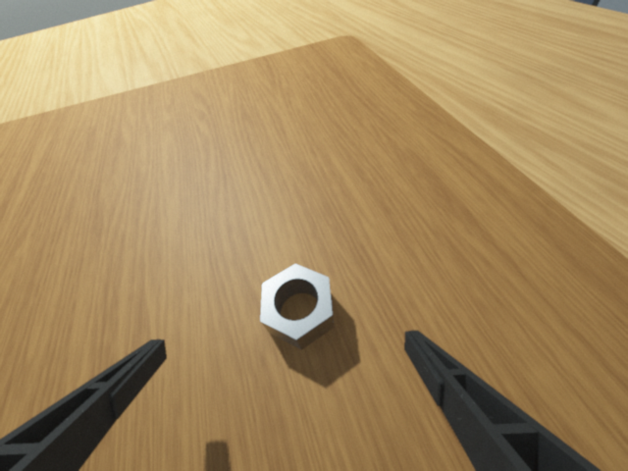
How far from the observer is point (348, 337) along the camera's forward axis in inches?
5.31

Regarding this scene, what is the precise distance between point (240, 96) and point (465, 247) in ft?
0.817

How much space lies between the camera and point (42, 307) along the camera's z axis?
0.532 feet

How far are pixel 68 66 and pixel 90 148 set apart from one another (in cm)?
23.8

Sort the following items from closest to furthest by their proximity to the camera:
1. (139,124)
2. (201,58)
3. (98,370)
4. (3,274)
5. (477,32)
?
1. (98,370)
2. (3,274)
3. (139,124)
4. (477,32)
5. (201,58)

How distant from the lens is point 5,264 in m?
0.185

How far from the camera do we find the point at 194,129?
0.257 metres

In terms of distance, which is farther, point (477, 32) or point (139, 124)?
point (477, 32)

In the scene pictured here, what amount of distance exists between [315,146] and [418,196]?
3.55 inches

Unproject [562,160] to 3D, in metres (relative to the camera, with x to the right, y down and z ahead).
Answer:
(0.165, -0.050, 0.189)

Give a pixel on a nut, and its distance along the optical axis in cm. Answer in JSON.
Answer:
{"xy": [290, 287], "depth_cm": 14.4}

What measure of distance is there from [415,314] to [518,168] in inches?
5.12

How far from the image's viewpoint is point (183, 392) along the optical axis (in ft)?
0.420

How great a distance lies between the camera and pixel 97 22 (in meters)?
0.497

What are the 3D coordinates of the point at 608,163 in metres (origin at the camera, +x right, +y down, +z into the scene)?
(0.190, -0.046, 0.183)

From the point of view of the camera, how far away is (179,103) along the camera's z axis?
28.9 centimetres

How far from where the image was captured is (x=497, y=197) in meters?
0.175

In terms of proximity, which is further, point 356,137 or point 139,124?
point 139,124
